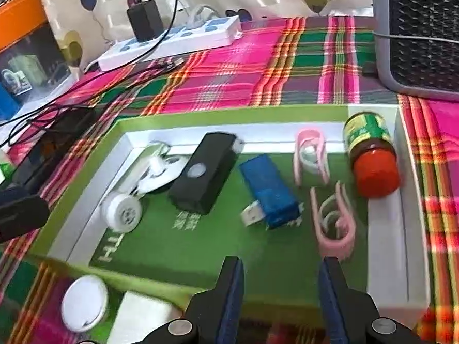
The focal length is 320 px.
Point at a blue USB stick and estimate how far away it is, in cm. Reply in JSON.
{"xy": [270, 191], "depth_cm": 19.6}
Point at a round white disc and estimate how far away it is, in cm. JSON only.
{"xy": [85, 302], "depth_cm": 14.2}
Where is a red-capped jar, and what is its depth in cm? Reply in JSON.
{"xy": [371, 147], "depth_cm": 18.8}
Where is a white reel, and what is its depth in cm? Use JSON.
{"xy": [123, 209], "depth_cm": 19.8}
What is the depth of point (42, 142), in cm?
32.4
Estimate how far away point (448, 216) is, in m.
0.18
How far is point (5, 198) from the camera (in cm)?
13.8
